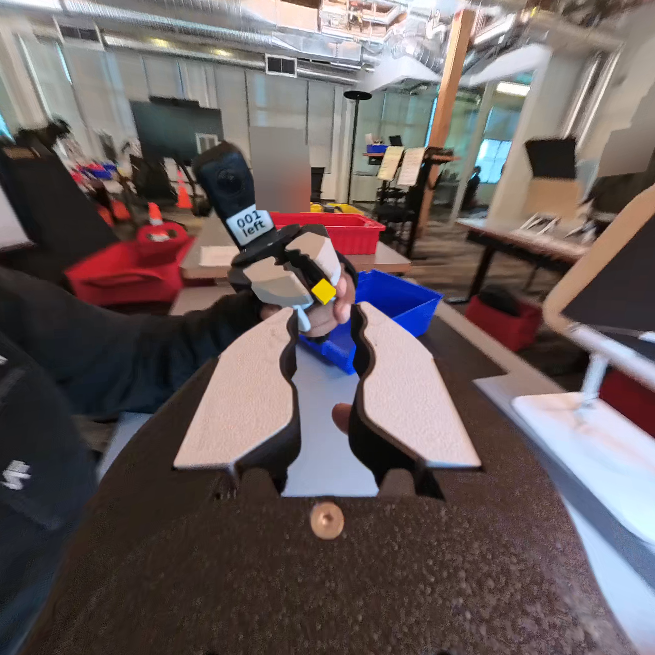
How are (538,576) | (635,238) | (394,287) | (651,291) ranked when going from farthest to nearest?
(394,287), (635,238), (651,291), (538,576)

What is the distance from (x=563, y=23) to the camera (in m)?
3.035

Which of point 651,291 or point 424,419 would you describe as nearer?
point 424,419

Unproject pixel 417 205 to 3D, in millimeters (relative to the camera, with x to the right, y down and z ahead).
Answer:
(1090, -1470, 3321)

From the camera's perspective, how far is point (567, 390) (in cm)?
160.3

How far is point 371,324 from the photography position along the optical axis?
0.362 feet

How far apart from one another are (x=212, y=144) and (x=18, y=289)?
2.826 m

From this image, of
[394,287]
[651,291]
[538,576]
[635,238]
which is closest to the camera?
[538,576]

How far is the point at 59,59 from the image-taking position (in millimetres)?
4462

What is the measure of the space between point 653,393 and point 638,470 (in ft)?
4.530

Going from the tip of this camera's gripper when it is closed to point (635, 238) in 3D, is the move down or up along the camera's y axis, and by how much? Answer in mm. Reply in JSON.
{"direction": "up", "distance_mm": 111}

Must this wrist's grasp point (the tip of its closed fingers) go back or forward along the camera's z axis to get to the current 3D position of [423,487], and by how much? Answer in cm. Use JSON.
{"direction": "back", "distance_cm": 8.0}

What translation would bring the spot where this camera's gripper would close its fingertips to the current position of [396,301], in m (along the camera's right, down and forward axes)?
(0.178, -0.059, 0.564)

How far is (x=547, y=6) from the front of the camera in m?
3.171

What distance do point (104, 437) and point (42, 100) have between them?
723.7 centimetres

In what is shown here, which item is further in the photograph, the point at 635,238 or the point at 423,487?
the point at 635,238

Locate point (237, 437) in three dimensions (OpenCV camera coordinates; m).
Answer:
(-0.022, 0.027, 0.068)

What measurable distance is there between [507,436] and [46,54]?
7655mm

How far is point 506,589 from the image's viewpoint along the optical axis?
4.1 centimetres

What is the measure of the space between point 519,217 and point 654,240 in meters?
5.609

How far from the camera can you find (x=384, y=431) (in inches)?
2.71

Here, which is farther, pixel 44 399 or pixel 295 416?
pixel 44 399

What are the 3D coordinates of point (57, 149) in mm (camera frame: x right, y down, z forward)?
(-3753, -2471, 3824)

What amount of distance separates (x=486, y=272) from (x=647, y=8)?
4.041 metres

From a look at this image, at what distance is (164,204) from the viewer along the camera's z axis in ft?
13.223

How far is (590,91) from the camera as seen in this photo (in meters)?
3.749

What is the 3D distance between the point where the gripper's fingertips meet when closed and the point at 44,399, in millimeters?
374
